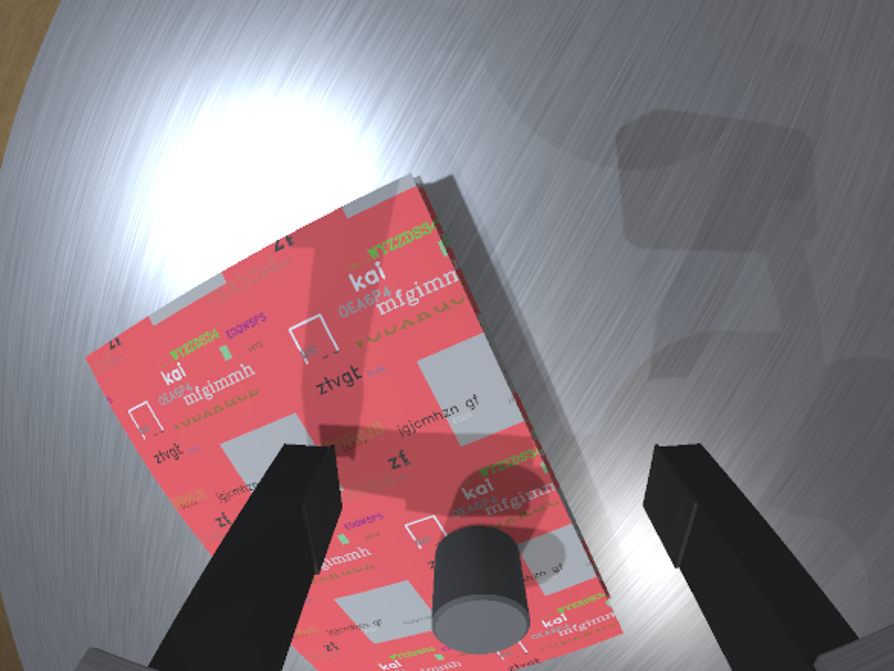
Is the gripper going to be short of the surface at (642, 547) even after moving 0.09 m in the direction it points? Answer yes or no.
no
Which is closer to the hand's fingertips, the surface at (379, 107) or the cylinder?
the cylinder
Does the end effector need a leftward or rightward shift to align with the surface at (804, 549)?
right
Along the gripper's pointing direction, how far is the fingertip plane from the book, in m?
around 0.014 m
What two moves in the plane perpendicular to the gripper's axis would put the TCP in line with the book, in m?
left by 0.030 m / up by 0.014 m
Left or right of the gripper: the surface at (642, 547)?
right
